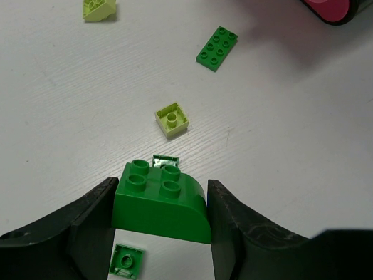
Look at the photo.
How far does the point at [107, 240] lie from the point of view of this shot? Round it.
~10 cm
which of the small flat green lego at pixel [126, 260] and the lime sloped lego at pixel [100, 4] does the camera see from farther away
The lime sloped lego
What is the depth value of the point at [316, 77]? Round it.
~40 cm
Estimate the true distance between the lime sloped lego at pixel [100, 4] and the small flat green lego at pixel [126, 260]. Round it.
~34 cm
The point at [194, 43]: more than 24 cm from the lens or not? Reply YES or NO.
YES
